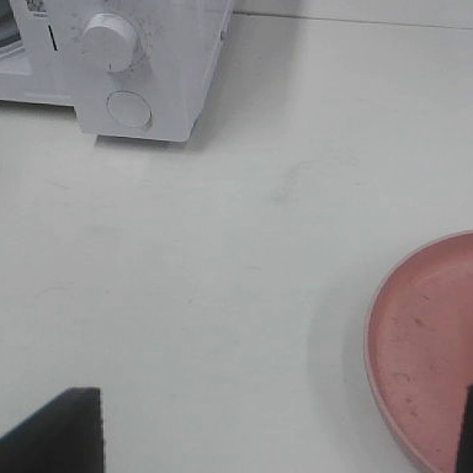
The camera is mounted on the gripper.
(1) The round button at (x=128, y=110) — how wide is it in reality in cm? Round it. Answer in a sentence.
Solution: I'd put it at 4 centimeters.
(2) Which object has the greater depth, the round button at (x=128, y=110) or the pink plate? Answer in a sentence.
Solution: That would be the round button.
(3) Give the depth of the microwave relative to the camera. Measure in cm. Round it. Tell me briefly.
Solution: 45 centimeters from the camera.
